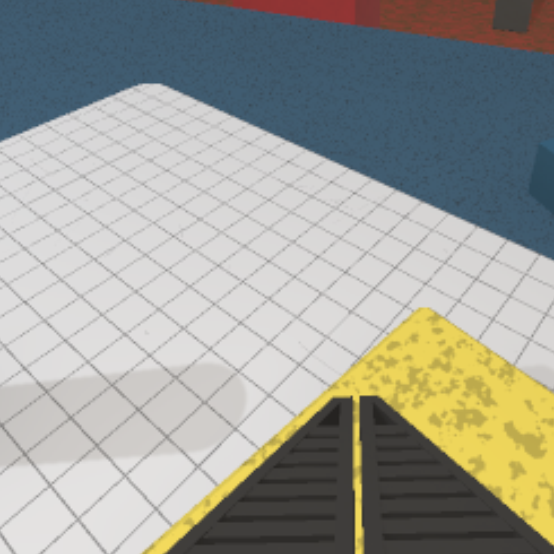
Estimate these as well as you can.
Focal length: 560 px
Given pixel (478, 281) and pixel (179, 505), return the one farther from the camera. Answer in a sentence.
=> From the camera's viewpoint, the farther of pixel (478, 281) and pixel (179, 505) is pixel (478, 281).
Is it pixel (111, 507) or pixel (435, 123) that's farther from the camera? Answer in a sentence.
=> Between pixel (435, 123) and pixel (111, 507), the one that lies farther from the camera is pixel (435, 123).
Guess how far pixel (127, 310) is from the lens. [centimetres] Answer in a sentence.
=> Seen from the camera, pixel (127, 310) lies at a depth of 22.9 cm.
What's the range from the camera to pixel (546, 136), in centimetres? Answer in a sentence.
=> The range from the camera to pixel (546, 136) is 28.8 cm.
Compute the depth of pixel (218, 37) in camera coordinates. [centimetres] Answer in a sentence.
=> The camera sees pixel (218, 37) at a depth of 41.7 cm.
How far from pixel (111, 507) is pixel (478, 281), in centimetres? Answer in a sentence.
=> Between pixel (478, 281) and pixel (111, 507), the distance is 14.4 cm.
